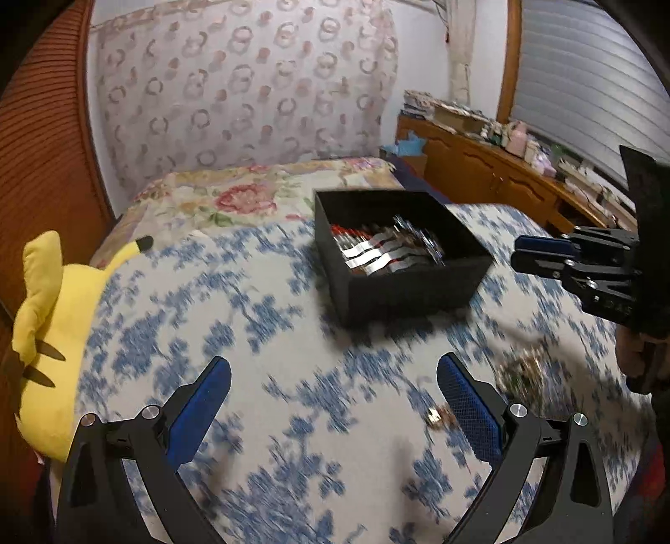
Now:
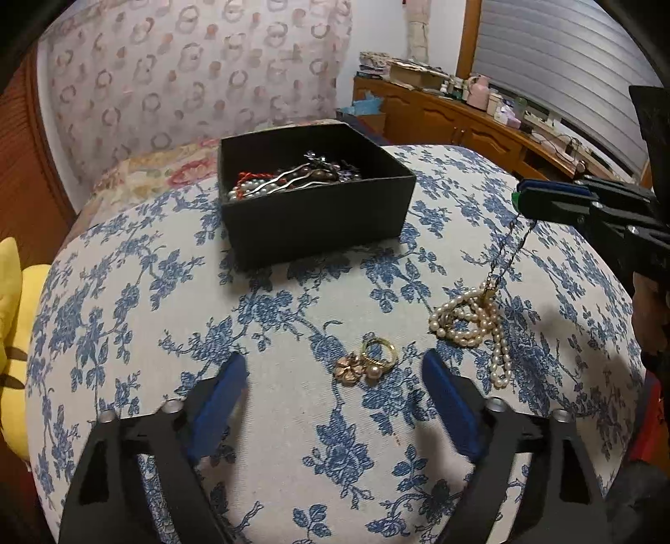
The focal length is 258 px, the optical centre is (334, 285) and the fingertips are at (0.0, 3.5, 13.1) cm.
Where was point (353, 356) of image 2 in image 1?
[439, 406]
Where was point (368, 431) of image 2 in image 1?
[450, 464]
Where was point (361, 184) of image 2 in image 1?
[456, 266]
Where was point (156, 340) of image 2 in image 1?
[260, 383]
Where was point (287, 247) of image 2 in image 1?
[383, 310]
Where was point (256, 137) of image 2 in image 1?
[351, 195]
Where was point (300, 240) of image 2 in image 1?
[400, 306]
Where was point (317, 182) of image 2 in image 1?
[410, 250]
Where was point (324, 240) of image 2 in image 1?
[417, 307]
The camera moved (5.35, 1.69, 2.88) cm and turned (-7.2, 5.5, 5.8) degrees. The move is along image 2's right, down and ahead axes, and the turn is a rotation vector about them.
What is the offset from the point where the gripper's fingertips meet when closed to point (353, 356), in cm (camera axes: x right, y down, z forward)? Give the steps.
Same point in image 1: (439, 406)
Lens distortion: too large to triangulate
Depth ≈ 13.3 cm
Right of the camera = (x − centre x) × depth ÷ focal length = (353 − 334) × 13.3 ÷ 258 = 1.0 cm
Down from the camera = (y − centre y) × depth ÷ focal length = (356 − 285) × 13.3 ÷ 258 = 3.7 cm
Offset = (right, down, depth) − fingertips = (1.0, 3.7, 13.3) − (0.0, 3.5, 13.1) = (1.0, 0.2, 0.2) cm
Would closing now pinch that exact spot? yes
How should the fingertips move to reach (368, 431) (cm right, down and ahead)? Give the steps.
Same point in image 1: (450, 464)
Lens distortion: too large to triangulate
Depth ≈ 11.2 cm
Right of the camera ≈ 1.7 cm
Down from the camera ≈ 7.2 cm
Offset = (right, down, depth) − fingertips = (1.7, 7.2, 11.2) − (0.0, 3.5, 13.1) = (1.7, 3.7, -1.9) cm
Would closing now pinch that exact spot? no
